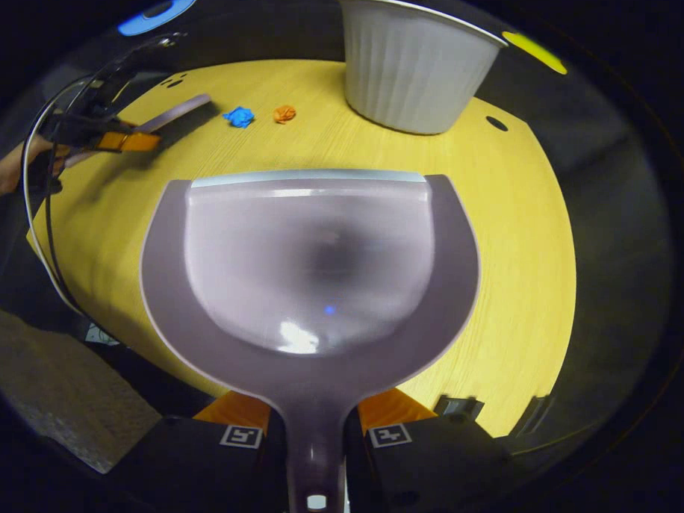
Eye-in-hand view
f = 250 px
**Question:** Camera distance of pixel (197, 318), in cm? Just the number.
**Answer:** 12.4

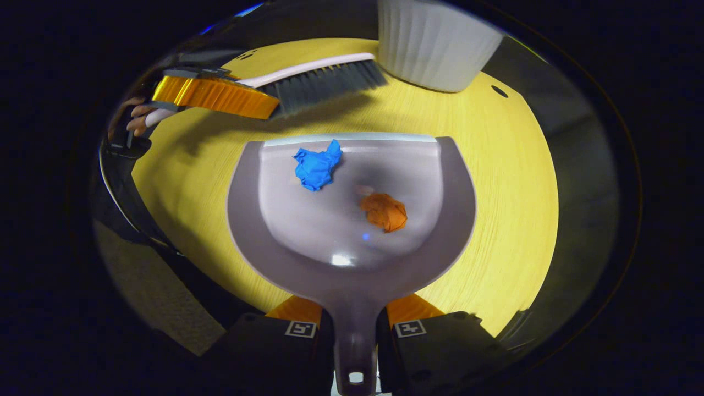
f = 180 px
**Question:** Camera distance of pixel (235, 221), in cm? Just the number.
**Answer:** 11.9

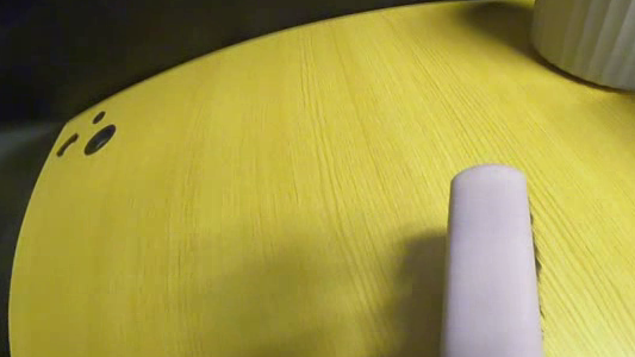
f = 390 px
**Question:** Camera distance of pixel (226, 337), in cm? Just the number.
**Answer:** 22.3

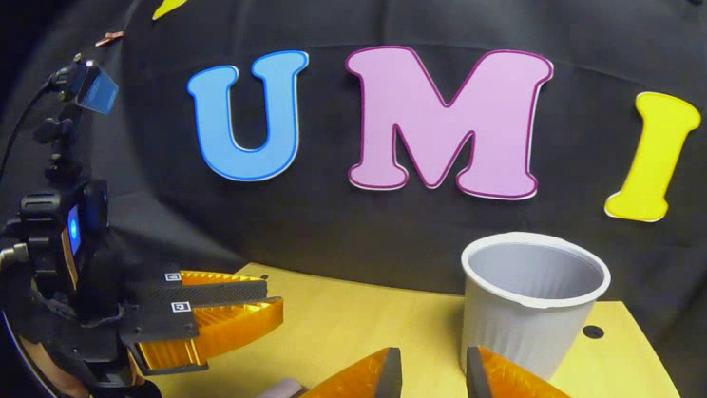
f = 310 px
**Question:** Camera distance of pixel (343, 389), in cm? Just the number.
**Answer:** 9.3

